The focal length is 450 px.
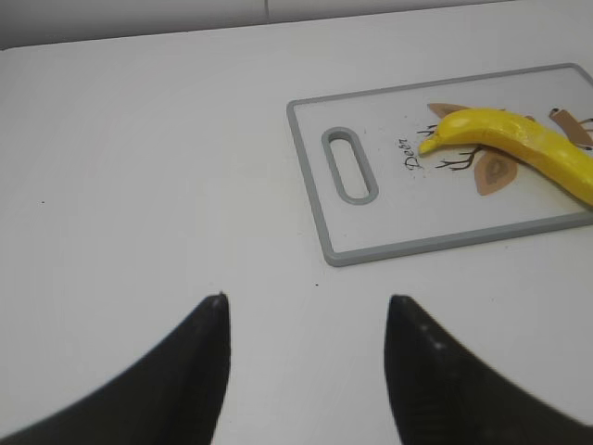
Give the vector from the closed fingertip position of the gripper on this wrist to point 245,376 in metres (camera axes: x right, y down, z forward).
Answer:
(-0.042, 0.093, 0.221)

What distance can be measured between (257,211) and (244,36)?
1.028 ft

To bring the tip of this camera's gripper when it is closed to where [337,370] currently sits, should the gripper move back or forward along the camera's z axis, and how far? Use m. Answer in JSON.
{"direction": "forward", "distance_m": 0.221}

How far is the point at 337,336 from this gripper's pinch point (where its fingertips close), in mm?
249

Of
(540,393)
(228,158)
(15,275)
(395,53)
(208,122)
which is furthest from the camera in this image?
(395,53)

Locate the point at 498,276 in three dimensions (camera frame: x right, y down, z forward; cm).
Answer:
(16.9, 5.7, 38.6)

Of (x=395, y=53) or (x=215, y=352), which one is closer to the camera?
(x=215, y=352)

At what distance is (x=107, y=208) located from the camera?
1.469 ft

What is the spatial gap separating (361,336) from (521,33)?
1.601 feet

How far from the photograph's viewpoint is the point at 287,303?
377 mm

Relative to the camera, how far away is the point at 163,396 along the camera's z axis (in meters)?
0.073

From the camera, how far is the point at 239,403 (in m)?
0.329

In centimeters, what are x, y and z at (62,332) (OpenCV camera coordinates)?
(-18.9, 9.9, 36.7)

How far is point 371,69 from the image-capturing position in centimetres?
57.6

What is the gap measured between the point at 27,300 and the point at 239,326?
183mm

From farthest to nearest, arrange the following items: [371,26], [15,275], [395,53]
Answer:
[371,26], [395,53], [15,275]

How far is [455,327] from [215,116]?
34.3 cm

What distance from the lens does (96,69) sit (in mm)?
596

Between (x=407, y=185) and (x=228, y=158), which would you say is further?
(x=228, y=158)

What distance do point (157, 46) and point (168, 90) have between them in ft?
0.338

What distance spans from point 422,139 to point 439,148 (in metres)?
0.021

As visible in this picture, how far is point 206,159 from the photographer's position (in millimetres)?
485

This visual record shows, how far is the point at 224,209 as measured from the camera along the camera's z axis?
442mm

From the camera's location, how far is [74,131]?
1.709ft

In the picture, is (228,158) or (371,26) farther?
(371,26)

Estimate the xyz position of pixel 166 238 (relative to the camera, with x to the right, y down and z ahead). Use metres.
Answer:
(-0.123, 0.027, 0.422)

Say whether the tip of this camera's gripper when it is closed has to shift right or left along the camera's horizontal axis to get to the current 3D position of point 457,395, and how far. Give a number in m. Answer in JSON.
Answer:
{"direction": "right", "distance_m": 0.024}
